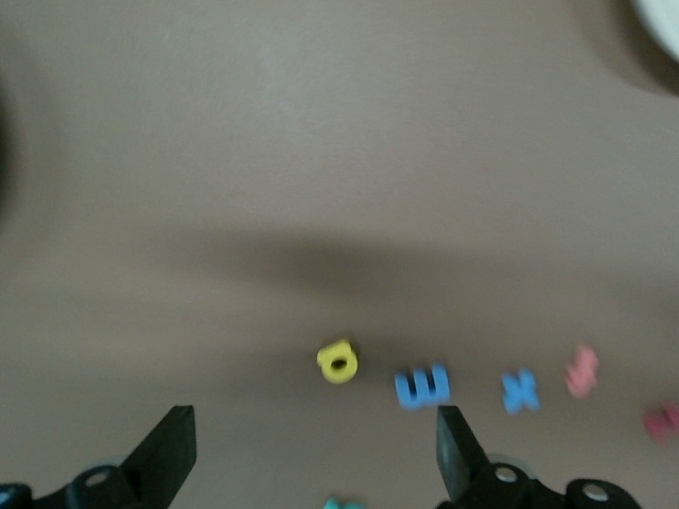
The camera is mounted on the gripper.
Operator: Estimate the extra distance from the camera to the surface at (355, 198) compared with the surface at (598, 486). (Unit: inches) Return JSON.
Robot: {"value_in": 7}
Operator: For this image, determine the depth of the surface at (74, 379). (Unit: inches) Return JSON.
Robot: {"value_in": 11}
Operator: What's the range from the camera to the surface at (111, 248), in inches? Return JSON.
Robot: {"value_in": 10}
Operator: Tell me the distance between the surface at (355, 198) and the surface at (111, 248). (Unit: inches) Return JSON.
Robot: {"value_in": 6}
